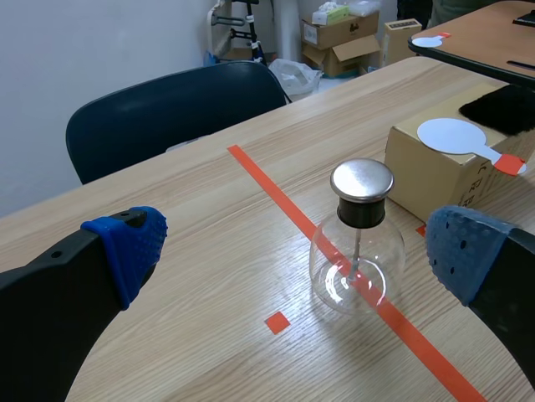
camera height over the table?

32.7 cm

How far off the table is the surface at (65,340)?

25.9 cm

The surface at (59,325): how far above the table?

26.3 cm

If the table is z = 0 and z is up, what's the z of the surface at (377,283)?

4.6 cm

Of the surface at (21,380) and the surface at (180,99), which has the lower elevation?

the surface at (180,99)

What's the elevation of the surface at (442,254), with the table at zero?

24.1 cm

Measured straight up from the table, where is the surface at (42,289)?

27.3 cm

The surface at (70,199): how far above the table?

0.0 cm

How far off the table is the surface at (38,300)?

27.2 cm

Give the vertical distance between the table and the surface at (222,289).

0.0 cm

